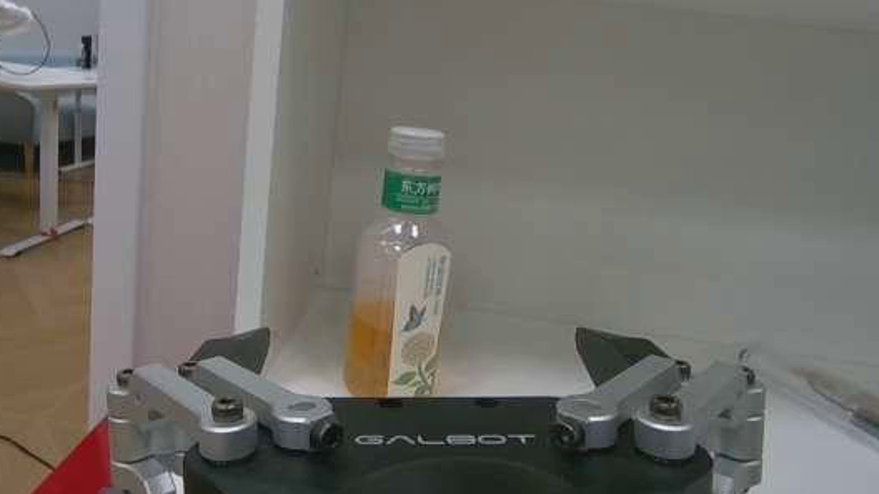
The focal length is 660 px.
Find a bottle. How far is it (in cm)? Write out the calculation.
Pixel: (405, 255)
Edge pixels: (357, 258), (448, 268)
Apparent span = sqrt((448 - 357)**2 + (268 - 258)**2) = 92 px
True span ~ 6.5 cm
Depth = focal length * true span / apparent span = 660 * 6.5 / 92 = 46.6 cm
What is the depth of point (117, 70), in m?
0.693
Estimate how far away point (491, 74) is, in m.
0.647
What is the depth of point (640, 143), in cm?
64.5
